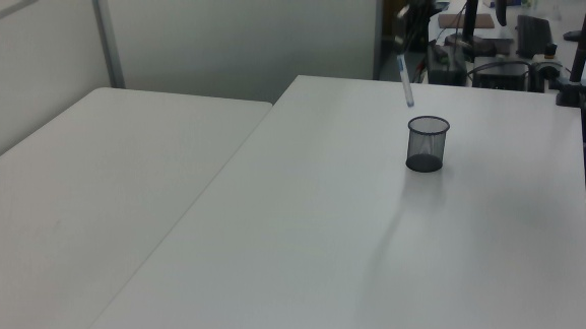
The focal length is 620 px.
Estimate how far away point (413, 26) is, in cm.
126.0
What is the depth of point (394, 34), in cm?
127.1
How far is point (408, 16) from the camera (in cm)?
123.8
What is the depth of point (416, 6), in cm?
122.6
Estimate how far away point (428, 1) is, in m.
1.206
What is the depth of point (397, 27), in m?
1.244
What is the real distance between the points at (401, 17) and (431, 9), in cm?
11.1
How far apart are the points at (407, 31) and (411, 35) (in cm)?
3.8
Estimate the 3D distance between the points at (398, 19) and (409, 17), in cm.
3.3
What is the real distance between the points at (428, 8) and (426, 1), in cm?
4.7
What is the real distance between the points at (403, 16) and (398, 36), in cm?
4.7
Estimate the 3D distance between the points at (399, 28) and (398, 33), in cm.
2.4
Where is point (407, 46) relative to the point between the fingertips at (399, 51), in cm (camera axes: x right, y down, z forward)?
1.6, -0.9, -0.7
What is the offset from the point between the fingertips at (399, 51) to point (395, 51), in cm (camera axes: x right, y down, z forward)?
-1.2, 0.5, -1.7
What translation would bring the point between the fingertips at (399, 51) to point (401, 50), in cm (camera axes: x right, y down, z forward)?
-0.1, 0.5, -2.2
